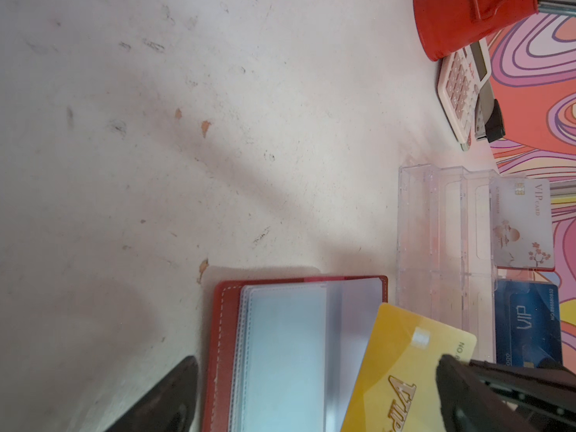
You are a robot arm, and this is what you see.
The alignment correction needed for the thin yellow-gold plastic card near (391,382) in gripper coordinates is 4 cm to the right and 6 cm down.
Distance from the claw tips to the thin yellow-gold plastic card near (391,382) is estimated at 9 cm.
